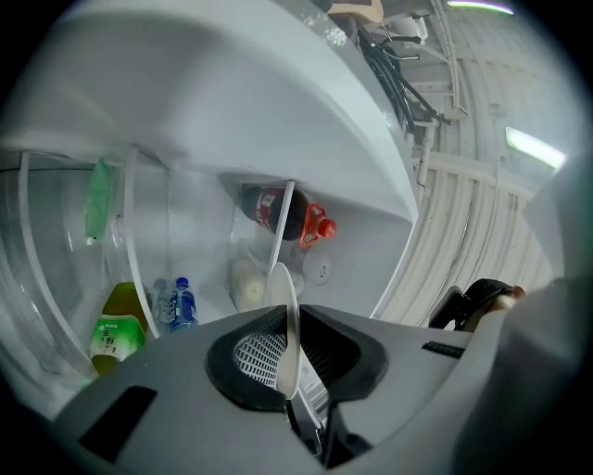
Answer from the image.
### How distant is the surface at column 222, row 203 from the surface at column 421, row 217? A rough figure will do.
1.74 metres

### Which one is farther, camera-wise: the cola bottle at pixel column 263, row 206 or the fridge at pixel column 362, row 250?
the fridge

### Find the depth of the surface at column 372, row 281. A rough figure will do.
0.30 metres

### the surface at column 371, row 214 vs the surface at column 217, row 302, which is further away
the surface at column 217, row 302

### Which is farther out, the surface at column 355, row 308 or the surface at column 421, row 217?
the surface at column 421, row 217

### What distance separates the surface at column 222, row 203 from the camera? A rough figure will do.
0.39 metres

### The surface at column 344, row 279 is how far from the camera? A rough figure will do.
0.36 metres

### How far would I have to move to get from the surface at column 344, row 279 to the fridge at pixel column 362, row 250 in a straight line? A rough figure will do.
0.10 metres

